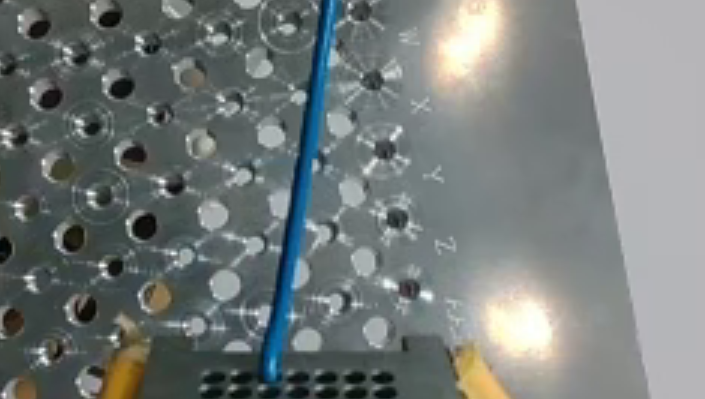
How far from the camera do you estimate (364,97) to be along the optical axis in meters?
0.258

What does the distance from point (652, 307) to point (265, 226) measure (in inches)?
4.66

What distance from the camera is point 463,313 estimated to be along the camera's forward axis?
0.255 meters

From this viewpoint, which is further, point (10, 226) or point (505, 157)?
point (505, 157)

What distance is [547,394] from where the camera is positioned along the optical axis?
0.840 ft

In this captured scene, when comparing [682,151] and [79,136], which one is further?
[682,151]

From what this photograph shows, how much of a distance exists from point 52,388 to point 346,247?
0.293 ft

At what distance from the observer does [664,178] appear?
0.277 m

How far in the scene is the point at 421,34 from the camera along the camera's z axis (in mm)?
263

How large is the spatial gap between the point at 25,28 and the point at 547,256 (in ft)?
0.524

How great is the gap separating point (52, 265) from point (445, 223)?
0.110 metres

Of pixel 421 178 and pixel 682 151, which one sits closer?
pixel 421 178

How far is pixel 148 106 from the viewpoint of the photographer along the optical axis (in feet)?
0.819

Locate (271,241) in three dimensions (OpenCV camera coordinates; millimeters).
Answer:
(-23, 12, 250)

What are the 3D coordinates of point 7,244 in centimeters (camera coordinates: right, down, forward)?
(-9.5, 1.2, 24.3)

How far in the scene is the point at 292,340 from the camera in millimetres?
249

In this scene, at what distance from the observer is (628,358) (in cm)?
26.0
